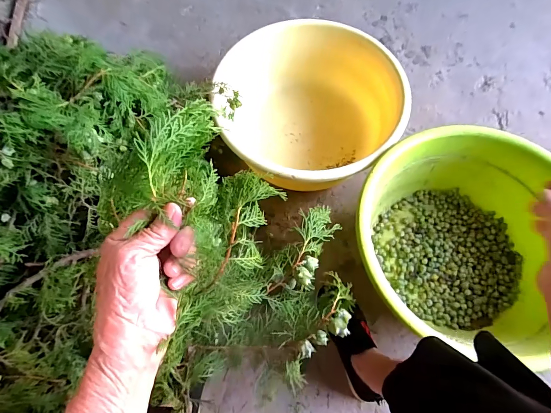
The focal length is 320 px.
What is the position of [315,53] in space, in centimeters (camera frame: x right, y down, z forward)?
(10.4, -40.1, 82.7)

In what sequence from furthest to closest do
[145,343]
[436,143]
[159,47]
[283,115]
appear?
[159,47], [283,115], [436,143], [145,343]

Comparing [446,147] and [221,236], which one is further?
[446,147]

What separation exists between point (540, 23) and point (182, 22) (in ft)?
3.77

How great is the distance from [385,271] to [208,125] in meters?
0.59

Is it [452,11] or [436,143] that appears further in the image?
[452,11]

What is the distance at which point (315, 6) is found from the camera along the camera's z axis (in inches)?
41.31

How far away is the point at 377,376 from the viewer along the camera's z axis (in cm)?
55.2

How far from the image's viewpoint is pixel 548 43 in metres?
0.97

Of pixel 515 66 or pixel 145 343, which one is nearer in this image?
pixel 145 343

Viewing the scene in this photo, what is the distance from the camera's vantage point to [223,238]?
0.26 m

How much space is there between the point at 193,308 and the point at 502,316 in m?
0.70

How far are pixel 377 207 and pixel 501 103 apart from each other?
0.52 metres

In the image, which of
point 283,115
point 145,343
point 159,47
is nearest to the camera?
point 145,343

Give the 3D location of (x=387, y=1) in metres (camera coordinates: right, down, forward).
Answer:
(0.377, -0.687, 1.060)

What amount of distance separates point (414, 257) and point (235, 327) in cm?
54.2

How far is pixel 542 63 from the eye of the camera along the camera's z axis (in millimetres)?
948

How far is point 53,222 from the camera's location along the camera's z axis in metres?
0.52

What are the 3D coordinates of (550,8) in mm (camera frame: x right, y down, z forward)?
(897, -646, 1031)

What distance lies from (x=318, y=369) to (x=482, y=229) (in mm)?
499

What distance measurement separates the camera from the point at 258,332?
0.33 m

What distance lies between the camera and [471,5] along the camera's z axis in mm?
1034

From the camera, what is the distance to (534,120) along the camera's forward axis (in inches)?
34.81
